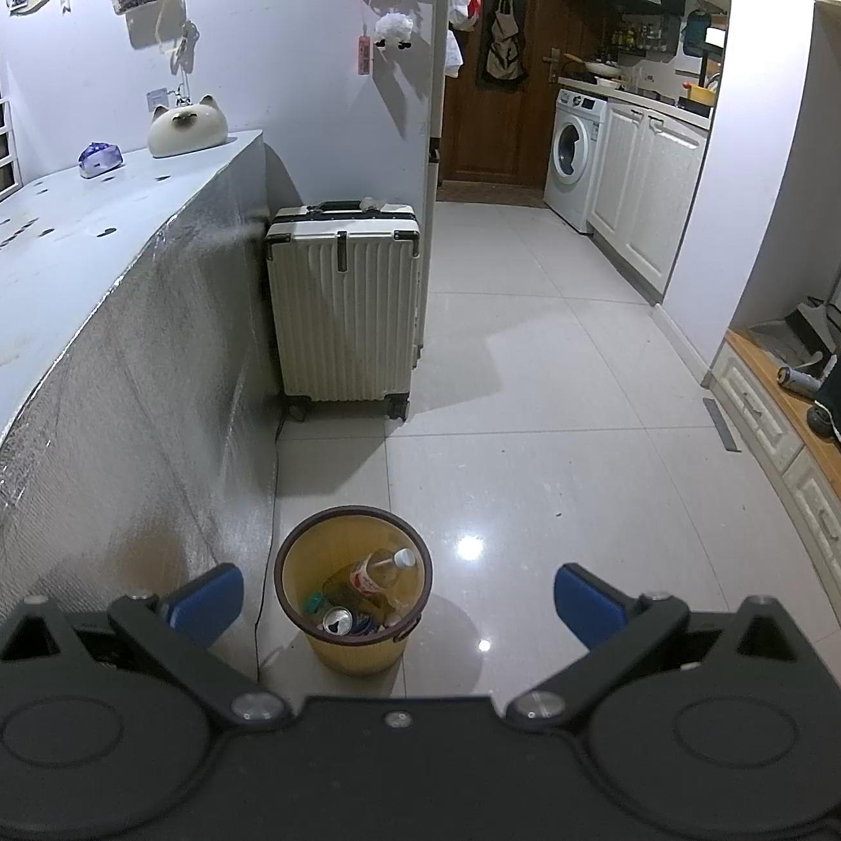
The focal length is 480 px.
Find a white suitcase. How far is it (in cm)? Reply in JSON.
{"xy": [343, 267], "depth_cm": 100.9}
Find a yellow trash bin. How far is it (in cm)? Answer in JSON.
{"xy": [336, 538], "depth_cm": 84.1}
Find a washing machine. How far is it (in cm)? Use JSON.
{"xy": [580, 112], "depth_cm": 208.4}
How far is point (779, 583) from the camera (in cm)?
96.8
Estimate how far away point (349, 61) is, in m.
0.831
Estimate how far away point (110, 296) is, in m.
0.357
